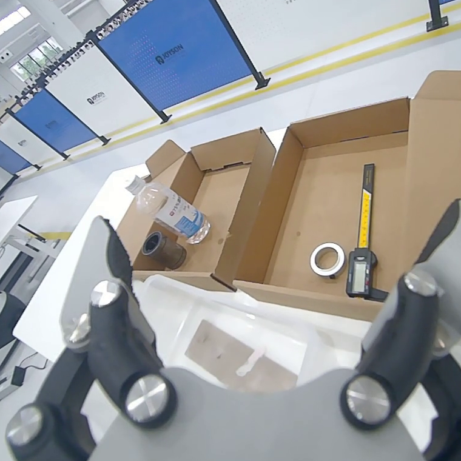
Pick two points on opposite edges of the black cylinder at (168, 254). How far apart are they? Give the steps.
True size ≈ 8.5 cm
Endpoints: (146, 239), (182, 263)
Apparent size = √((182 - 146)² + (263 - 239)²) = 43 px
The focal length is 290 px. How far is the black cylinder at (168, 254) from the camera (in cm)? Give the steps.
Distance from the camera = focal length × true size / apparent size = 290 × 8.5 / 43 = 57.3 cm
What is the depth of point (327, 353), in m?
0.348
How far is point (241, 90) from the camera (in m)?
2.901
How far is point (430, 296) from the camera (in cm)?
7.5
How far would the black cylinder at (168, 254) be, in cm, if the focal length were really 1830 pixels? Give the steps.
Distance from the camera = focal length × true size / apparent size = 1830 × 8.5 / 43 = 361.7 cm
